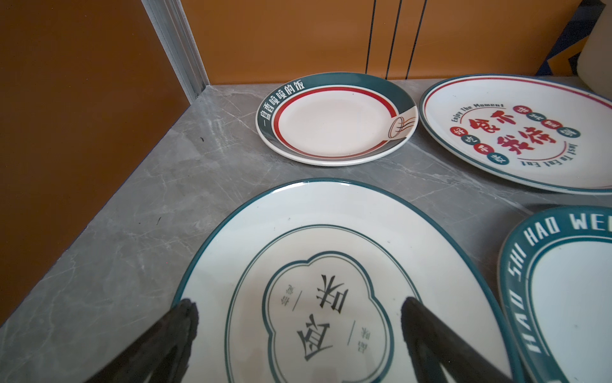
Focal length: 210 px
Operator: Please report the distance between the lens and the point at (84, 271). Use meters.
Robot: About 0.191 meters.
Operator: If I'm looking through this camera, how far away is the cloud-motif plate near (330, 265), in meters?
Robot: The camera is 0.172 meters from the cloud-motif plate near (330, 265).
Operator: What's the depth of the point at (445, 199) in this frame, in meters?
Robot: Depth: 0.204 meters.
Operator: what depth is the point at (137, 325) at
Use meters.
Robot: 0.159 meters.
